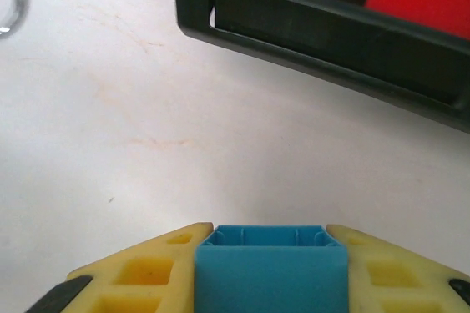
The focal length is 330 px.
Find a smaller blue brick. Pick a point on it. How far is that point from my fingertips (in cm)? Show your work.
Where the fingertips would meet: at (270, 242), depth ≈ 9.4 cm
Smaller blue brick: at (262, 275), depth ≈ 6.7 cm
Forward = object depth - fingertip depth = 6.7 - 9.4 = -2.7 cm
Right of the fingertips ≈ -0.2 cm
Down from the fingertips ≈ -0.3 cm
Total distance = sqrt(forward^2 + right^2 + down^2) = sqrt((-2.7)^2 + (-0.2)^2 + (-0.3)^2) = 2.7 cm
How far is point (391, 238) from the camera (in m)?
0.130
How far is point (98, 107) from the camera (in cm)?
16.0
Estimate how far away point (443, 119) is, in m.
0.106
